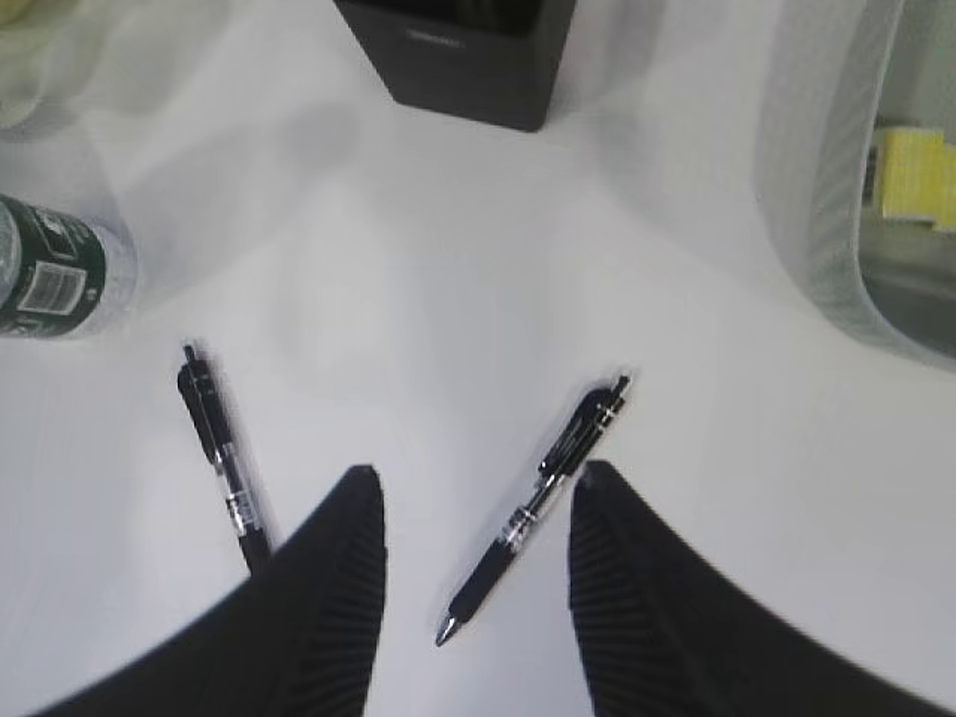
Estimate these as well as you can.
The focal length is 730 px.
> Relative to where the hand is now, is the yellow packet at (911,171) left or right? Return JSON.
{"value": "right"}
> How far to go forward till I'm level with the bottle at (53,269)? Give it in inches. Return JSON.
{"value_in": 7.6}
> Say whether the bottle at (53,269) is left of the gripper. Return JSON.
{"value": true}
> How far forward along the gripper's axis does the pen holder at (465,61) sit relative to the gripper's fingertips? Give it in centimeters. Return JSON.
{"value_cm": 19.2}
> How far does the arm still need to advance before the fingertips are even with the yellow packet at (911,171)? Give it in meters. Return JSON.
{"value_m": 0.192}
